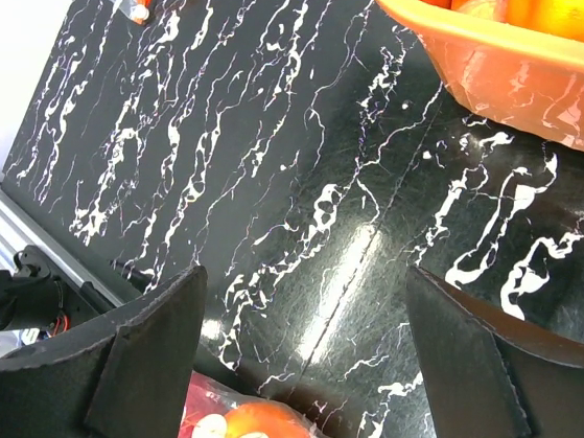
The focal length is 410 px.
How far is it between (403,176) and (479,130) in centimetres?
6.8

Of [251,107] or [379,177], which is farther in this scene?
[251,107]

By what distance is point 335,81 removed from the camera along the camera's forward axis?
38.4 centimetres

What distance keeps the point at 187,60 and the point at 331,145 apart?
228mm

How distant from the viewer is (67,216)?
55.6cm

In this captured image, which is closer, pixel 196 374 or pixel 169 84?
pixel 196 374

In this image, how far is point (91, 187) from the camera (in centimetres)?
54.0

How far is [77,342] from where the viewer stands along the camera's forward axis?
8.3 cm

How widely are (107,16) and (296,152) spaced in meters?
0.387

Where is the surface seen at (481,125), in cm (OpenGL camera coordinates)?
(14.9, 7.3, -31.5)

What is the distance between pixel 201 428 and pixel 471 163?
295 millimetres

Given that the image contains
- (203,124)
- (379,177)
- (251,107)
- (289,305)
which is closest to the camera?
(379,177)

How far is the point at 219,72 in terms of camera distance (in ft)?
1.503

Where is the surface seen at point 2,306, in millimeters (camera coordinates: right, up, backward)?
(-305, -93, -439)

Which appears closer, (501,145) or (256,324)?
(501,145)

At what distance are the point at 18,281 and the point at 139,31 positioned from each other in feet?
1.117

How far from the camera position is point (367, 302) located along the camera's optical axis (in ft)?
1.111

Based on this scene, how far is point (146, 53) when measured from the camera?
1.718ft

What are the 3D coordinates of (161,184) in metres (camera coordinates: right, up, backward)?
(-0.150, 0.040, -0.477)

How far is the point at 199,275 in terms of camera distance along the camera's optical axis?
0.473ft

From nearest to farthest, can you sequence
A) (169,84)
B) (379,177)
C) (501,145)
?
(501,145) → (379,177) → (169,84)

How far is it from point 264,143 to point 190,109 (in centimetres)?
11.7

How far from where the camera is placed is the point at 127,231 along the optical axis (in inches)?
19.41
